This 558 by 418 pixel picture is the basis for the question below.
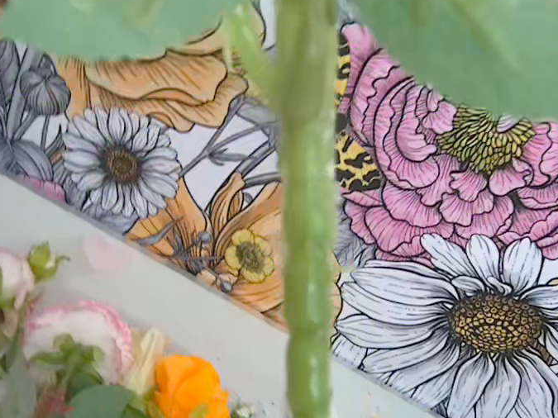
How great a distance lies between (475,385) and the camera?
66.6 cm

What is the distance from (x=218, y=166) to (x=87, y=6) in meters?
0.527

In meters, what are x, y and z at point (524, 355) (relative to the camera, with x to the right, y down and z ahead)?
(0.291, 0.161, 0.636)

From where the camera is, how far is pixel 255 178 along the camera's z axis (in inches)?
23.53

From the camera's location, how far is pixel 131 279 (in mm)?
581

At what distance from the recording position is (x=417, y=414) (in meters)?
0.644

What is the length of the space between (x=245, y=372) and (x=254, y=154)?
8.26 inches

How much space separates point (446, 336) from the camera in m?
0.643

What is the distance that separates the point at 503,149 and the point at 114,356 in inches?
15.70

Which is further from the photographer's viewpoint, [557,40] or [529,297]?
[529,297]

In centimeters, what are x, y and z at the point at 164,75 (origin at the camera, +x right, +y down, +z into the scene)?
(-11.3, -12.5, 56.7)

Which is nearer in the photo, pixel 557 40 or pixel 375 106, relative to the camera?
pixel 557 40

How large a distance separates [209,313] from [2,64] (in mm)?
318

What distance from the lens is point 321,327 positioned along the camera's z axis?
72mm

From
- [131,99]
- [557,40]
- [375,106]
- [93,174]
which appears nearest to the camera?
[557,40]

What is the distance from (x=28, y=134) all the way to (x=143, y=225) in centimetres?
14.9

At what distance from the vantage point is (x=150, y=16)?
7.4cm

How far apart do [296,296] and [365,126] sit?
49.8cm

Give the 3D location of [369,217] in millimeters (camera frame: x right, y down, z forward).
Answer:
(99, 8, 595)

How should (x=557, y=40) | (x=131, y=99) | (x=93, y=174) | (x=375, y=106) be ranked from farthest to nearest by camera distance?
(x=93, y=174)
(x=131, y=99)
(x=375, y=106)
(x=557, y=40)

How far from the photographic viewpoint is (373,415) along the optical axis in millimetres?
605

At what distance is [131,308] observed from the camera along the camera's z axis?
55.1 cm
